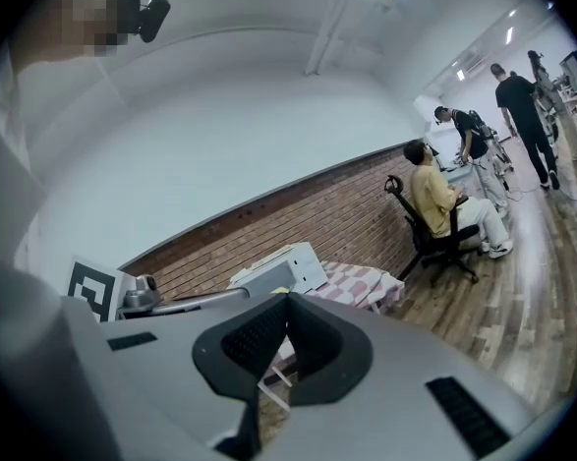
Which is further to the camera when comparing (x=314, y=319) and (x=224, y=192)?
(x=224, y=192)

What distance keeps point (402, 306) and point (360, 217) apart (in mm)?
932

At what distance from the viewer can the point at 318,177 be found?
1.294 metres

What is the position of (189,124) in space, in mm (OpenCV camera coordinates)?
(-833, -868, 933)

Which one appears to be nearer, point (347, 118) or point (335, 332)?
point (335, 332)

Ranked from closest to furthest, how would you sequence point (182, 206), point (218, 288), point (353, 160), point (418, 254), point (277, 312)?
point (277, 312) < point (182, 206) < point (218, 288) < point (353, 160) < point (418, 254)

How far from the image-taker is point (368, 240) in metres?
1.338

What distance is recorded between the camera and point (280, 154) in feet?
3.577

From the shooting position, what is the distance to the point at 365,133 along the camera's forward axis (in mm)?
1367

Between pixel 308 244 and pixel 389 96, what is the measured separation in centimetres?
304.1

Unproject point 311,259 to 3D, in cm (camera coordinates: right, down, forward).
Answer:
(11.8, 15.0, 76.9)

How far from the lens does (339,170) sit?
1.360m

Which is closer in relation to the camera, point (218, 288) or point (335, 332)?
point (335, 332)

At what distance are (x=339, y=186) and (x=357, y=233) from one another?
477mm

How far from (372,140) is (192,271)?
7.073 ft

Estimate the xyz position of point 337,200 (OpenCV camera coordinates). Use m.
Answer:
(0.452, -0.278, 1.311)

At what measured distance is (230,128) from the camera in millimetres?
1016

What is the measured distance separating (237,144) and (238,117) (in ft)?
0.965

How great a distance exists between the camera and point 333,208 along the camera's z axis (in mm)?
1289

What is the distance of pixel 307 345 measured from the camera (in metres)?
0.085

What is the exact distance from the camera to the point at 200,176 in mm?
930

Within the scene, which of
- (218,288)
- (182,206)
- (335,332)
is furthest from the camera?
(218,288)

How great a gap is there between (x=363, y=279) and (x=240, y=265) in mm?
821
